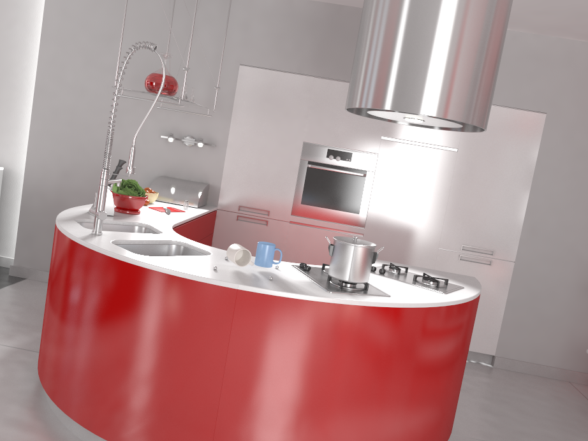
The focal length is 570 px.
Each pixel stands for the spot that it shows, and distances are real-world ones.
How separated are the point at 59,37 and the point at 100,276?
2.96 metres

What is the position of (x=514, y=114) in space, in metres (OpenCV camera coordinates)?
(1.69, -0.81, 4.35)

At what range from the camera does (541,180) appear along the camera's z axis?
4.38 meters

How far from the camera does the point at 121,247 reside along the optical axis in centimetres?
264

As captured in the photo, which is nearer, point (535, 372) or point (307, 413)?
point (307, 413)

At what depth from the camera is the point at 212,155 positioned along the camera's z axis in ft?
14.9

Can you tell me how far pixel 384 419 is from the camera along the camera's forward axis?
2.41 m

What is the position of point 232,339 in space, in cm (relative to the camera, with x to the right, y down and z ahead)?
(-24, 46, 220)

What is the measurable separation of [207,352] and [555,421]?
260 centimetres

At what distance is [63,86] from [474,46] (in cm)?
349

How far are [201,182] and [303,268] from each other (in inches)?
84.1

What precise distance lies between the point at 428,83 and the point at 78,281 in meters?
1.72

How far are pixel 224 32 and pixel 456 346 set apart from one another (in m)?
3.03

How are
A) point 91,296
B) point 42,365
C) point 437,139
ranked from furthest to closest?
point 437,139, point 42,365, point 91,296

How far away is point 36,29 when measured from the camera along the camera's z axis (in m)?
4.75

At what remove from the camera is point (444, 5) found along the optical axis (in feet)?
7.37

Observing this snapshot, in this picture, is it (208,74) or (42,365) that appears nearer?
(42,365)

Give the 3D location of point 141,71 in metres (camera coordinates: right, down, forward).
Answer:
(-1.23, -1.20, 4.52)

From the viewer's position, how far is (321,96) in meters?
4.44

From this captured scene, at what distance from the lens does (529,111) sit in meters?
4.34

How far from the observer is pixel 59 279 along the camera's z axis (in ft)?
8.67

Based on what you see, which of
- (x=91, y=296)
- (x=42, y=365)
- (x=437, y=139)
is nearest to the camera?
(x=91, y=296)

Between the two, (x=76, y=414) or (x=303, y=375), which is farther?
(x=76, y=414)
